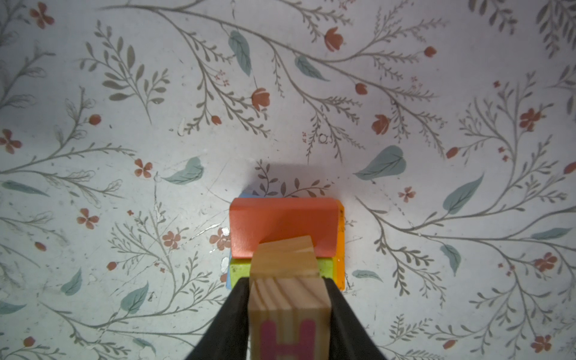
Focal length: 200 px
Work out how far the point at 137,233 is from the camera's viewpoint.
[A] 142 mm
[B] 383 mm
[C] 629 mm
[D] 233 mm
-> A
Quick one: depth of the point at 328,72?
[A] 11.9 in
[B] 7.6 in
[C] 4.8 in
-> C
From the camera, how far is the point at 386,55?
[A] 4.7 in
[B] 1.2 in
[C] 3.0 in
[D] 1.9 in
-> A
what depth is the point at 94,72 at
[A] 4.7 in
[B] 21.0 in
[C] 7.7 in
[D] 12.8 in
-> A
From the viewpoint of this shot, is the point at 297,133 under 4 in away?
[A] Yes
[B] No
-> B
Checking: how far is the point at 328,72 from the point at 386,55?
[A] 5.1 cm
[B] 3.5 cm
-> B
